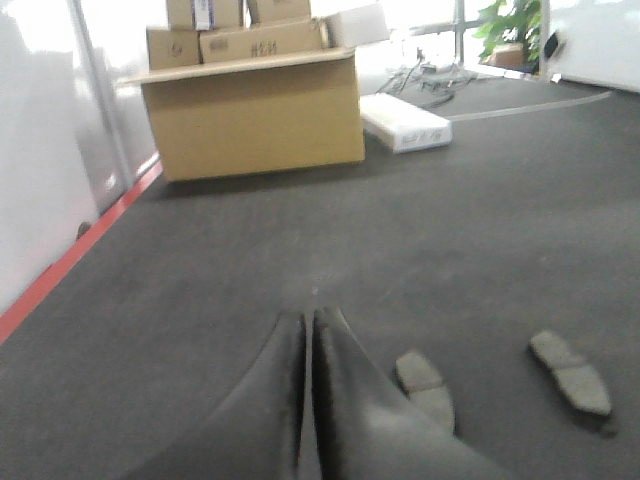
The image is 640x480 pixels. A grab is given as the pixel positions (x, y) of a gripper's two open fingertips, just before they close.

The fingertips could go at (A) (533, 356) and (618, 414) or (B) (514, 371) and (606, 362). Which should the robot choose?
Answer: B

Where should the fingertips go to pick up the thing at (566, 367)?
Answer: [[537, 381], [602, 374]]

